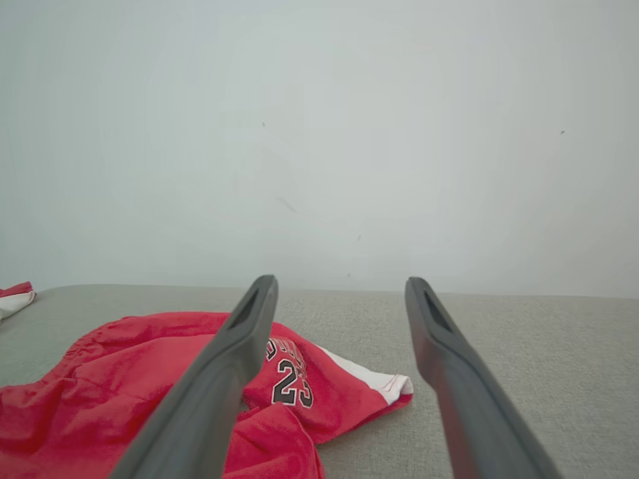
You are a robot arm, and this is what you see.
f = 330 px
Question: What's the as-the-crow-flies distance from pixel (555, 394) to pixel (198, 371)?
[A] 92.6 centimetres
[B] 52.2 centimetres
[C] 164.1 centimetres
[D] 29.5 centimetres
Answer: [D]

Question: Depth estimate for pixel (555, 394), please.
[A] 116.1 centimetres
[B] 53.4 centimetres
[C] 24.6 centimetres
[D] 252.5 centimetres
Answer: [C]

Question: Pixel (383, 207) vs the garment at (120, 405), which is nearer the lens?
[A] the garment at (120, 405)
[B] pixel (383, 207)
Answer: [A]

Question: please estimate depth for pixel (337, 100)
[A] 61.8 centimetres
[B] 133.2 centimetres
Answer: [A]

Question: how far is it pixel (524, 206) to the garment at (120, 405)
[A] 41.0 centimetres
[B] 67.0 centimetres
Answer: [B]

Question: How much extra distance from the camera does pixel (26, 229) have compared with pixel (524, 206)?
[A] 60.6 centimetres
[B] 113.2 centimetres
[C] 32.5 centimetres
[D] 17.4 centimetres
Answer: [C]

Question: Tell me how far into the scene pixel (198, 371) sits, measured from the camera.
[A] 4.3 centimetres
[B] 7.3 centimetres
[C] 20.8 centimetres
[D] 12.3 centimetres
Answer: [B]

